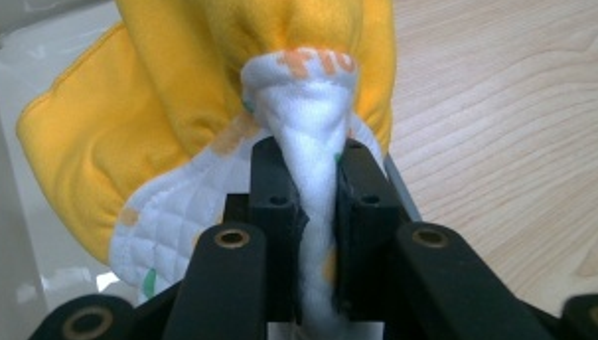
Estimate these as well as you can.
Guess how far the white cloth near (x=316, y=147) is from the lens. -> Roughly 0.091 m.
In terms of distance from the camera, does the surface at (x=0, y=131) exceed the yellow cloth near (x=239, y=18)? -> yes
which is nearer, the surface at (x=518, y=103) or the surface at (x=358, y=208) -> That would be the surface at (x=358, y=208).
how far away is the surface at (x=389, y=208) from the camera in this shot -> Its depth is about 0.078 m.
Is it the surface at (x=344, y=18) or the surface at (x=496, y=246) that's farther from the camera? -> It's the surface at (x=496, y=246).
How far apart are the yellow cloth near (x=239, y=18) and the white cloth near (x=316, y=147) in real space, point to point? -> roughly 0.032 m
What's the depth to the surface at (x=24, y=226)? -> The depth is 0.241 m.
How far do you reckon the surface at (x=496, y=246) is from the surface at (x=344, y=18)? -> Roughly 0.227 m in a straight line.
